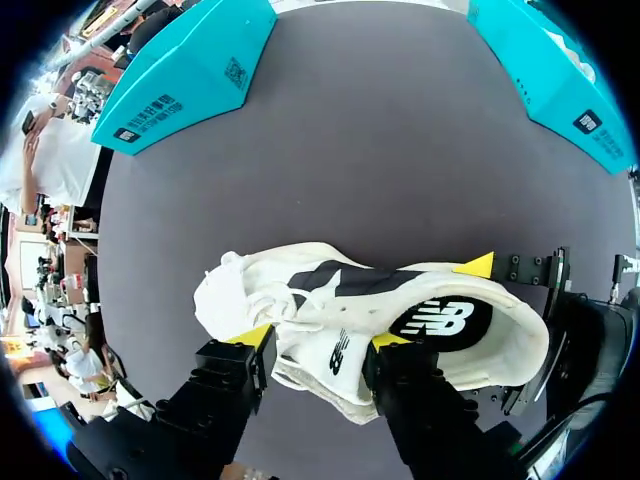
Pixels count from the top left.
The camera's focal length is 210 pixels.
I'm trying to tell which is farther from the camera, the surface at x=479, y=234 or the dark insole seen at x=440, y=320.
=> the surface at x=479, y=234
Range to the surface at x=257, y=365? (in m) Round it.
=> approximately 0.08 m
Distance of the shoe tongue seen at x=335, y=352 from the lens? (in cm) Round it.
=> approximately 10 cm
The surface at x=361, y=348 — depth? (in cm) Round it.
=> approximately 10 cm
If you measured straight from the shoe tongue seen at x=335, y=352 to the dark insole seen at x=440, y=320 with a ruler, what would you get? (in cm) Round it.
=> approximately 10 cm
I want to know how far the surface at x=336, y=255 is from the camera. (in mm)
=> approximately 187 mm
